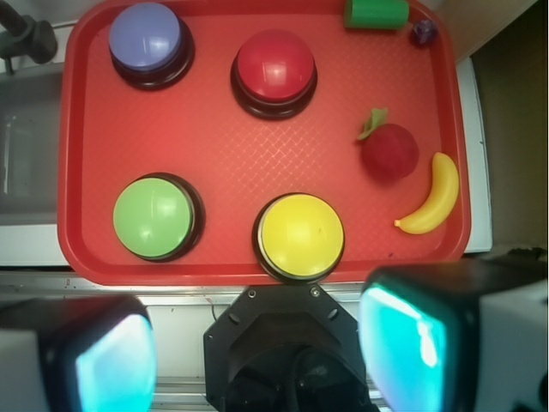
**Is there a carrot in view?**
No

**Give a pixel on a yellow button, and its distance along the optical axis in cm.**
(302,234), 24.2 cm

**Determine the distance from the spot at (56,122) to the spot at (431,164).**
40.3 cm

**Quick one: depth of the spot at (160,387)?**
27.8 cm

